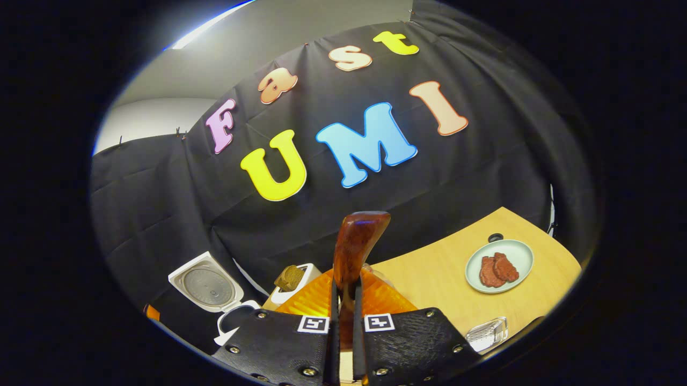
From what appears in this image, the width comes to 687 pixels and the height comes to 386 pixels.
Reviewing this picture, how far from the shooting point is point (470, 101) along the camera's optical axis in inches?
19.28

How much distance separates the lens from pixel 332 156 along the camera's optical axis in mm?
692

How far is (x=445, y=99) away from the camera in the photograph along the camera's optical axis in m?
0.531

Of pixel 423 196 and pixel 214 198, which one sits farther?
pixel 214 198

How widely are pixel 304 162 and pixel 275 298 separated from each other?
0.606 metres

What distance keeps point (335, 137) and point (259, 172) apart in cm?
40.8

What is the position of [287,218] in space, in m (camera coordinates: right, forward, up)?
(-0.269, 0.788, -0.124)

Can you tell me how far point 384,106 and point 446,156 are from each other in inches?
13.30

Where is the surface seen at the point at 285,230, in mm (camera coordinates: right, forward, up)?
(-293, 806, -198)

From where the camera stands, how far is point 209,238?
2.872ft

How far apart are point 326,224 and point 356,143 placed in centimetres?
41.4

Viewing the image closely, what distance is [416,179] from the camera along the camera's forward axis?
635 mm

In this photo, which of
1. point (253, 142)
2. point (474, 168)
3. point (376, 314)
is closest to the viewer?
point (376, 314)

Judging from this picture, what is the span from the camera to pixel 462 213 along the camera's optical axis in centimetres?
60.6

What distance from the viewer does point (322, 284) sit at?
0.106 meters

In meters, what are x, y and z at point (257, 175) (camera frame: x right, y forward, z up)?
(-0.425, 0.765, 0.111)

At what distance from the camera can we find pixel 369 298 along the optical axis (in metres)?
0.088

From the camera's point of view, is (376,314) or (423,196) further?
(423,196)

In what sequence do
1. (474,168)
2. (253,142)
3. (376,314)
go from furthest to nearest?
1. (253,142)
2. (474,168)
3. (376,314)

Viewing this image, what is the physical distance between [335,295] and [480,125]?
82.7cm

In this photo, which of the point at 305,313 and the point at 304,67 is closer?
the point at 305,313

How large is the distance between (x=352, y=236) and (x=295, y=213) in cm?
72.5

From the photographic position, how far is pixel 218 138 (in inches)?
30.10
